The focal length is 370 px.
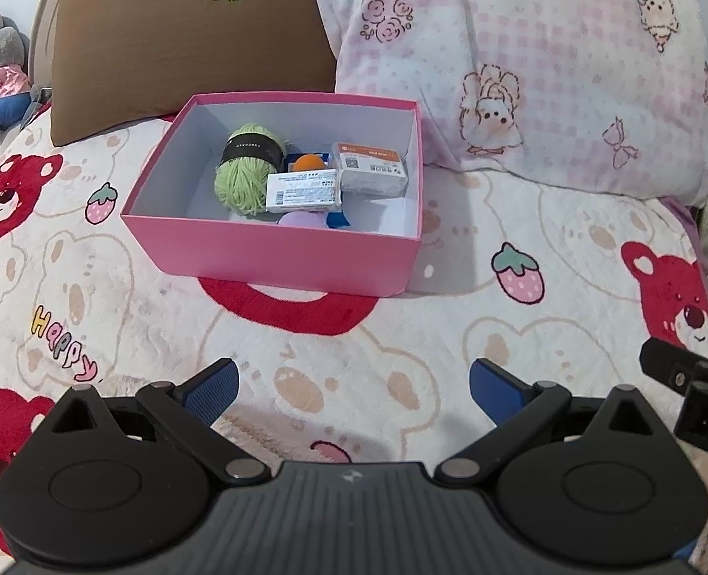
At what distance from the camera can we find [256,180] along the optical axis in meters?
0.38

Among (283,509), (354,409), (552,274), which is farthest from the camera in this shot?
(552,274)

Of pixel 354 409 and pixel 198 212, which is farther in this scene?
pixel 198 212

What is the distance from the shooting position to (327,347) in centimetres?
34.6

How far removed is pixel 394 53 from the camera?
394 mm

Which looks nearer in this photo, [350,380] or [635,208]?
[350,380]

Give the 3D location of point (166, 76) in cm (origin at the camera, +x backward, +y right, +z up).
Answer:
(-46.2, -29.9, 33.7)

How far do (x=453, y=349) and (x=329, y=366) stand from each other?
11.9 centimetres

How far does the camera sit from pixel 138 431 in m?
0.09

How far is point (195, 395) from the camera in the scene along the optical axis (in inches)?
3.94

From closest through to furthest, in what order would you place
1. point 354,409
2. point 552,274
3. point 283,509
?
point 283,509
point 354,409
point 552,274

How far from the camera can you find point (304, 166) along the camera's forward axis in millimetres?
400

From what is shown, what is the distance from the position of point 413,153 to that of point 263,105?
0.622ft

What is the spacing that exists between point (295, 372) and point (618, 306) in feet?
1.28

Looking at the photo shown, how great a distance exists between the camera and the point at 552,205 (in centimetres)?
44.2

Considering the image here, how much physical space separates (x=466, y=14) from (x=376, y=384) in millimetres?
446

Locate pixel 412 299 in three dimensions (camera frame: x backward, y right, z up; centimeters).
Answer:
(-37.6, 6.1, -1.2)

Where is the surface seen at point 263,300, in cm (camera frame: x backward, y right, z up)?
(-37.1, -9.3, -1.4)

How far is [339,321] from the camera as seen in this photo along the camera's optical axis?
14.21 inches

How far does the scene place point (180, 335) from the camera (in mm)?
346

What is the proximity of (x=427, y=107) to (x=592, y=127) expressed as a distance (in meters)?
0.24

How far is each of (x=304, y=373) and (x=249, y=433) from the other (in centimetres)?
7.6

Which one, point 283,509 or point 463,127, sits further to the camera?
point 463,127
